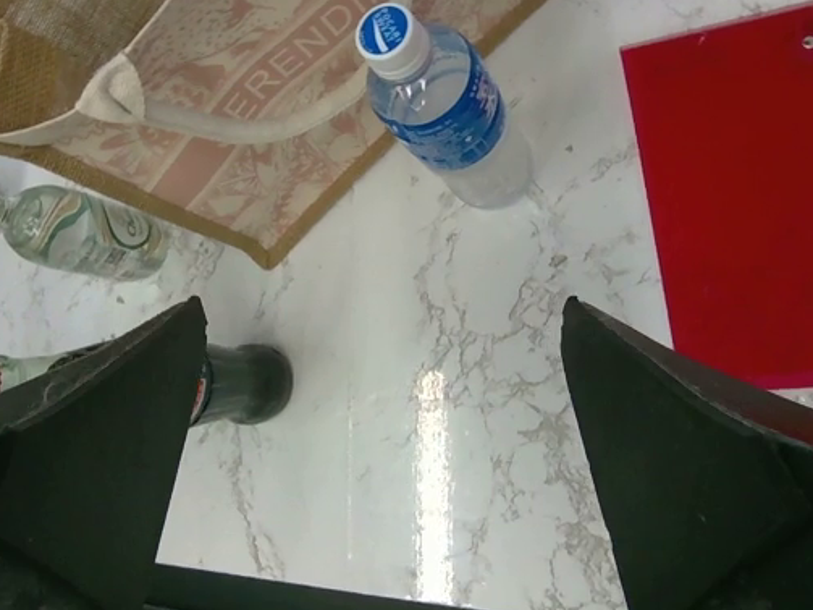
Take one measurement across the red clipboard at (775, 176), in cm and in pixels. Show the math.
Real size ~ 24.1 cm
Edges: (765, 16), (789, 387)
Apparent size = sqrt((789 - 765)**2 + (387 - 16)**2) = 372 px
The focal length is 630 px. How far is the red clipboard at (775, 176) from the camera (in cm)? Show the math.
Depth = focal length * real size / apparent size = 630 * 24.1 / 372 = 40.8 cm
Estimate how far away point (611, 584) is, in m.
0.39
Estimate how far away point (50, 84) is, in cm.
33.8
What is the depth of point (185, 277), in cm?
56.3
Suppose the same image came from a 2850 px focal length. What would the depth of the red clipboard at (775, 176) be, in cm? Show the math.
Depth = focal length * real size / apparent size = 2850 * 24.1 / 372 = 184.6 cm
